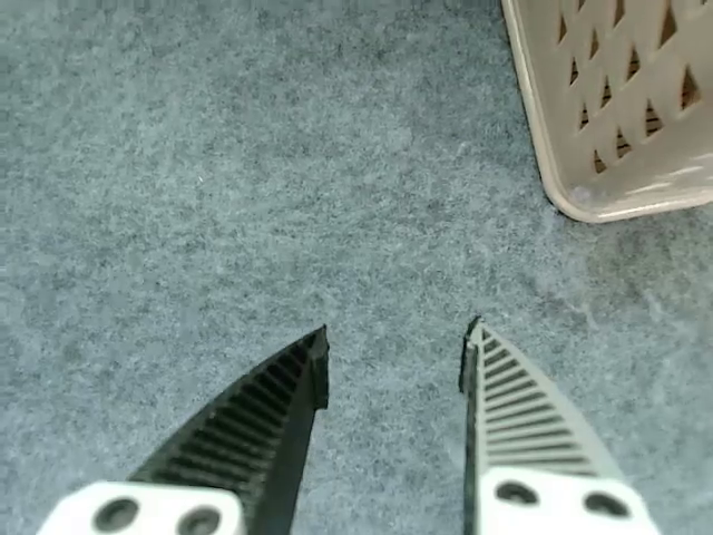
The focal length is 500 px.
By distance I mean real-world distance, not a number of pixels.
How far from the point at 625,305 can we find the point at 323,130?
0.131 meters

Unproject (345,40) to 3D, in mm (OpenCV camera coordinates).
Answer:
(-4, -92, 205)

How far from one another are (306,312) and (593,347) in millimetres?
105

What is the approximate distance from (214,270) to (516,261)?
11.4 cm

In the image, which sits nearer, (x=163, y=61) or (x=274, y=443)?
(x=274, y=443)

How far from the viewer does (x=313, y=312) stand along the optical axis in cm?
18.7

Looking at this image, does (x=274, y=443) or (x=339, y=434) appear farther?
(x=339, y=434)

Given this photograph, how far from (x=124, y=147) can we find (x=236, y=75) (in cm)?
5.3

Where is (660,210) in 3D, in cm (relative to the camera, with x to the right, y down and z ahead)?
(11.3, -2.1, 18.7)

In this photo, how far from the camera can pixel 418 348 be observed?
184 mm

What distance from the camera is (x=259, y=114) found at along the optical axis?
201 millimetres

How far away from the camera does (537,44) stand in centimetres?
18.3

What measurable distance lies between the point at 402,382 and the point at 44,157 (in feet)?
0.543

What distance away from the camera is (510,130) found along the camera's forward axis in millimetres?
197

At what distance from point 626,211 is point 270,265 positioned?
0.132 meters

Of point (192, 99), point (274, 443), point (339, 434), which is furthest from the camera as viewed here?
point (192, 99)

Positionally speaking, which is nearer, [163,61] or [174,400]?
[174,400]

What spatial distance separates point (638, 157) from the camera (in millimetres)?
141

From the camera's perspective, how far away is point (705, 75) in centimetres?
10.7

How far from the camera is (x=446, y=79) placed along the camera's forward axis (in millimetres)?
201

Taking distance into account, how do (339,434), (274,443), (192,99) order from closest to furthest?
(274,443) < (339,434) < (192,99)

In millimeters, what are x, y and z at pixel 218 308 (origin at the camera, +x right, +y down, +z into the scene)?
(-51, 16, 189)

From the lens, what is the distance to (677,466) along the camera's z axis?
0.175m
